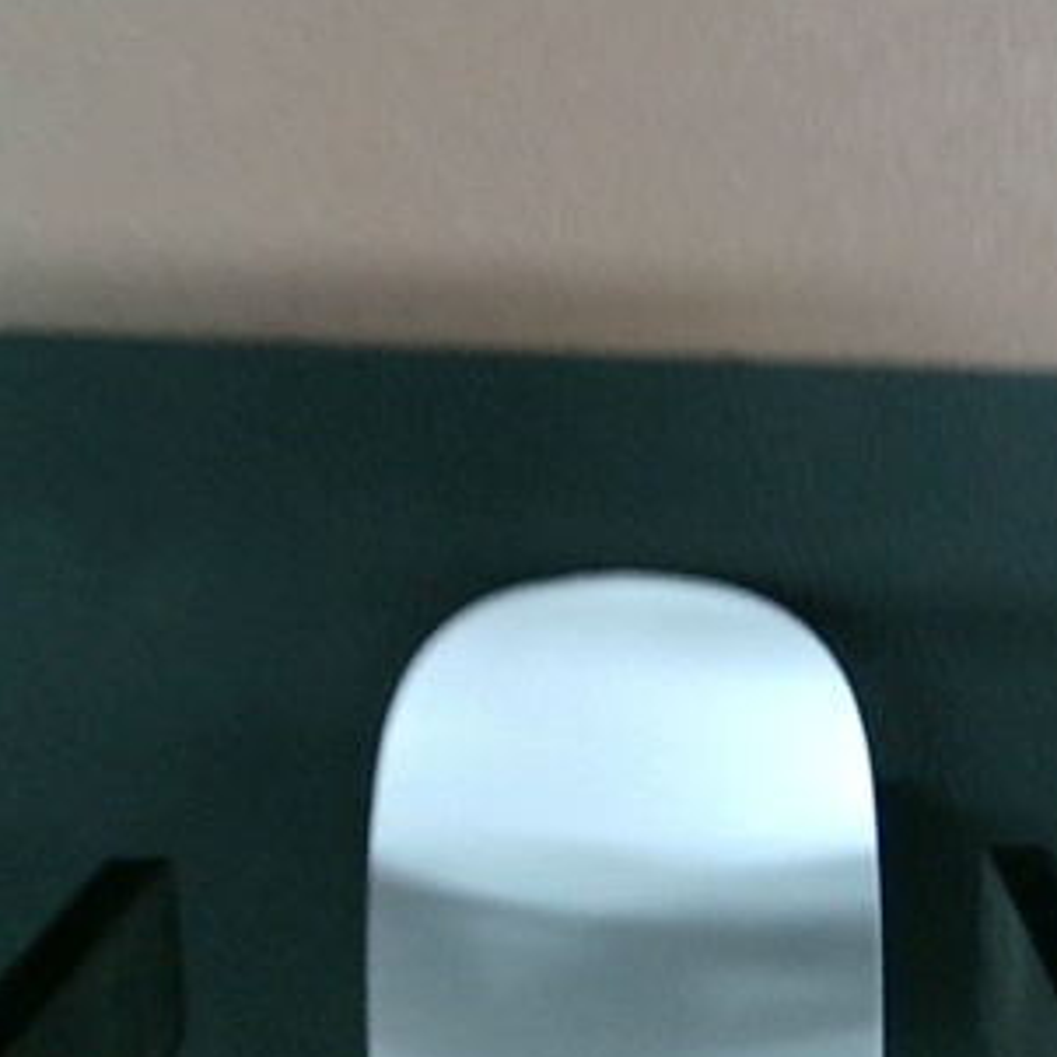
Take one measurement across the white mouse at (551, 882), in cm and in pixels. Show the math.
True size ≈ 5.8 cm
Edge pixels: (369, 882), (880, 882)
Size in the image = 880 − 369 = 511 px
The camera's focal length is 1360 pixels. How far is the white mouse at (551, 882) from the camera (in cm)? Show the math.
Depth = focal length × true size / size in the image = 1360 × 5.8 / 511 = 15.4 cm
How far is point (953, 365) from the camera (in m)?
0.162
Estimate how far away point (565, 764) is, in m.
0.155
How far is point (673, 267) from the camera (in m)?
0.162
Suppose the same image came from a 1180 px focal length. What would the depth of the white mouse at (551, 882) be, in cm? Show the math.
Depth = focal length × true size / size in the image = 1180 × 5.8 / 511 = 13.4 cm
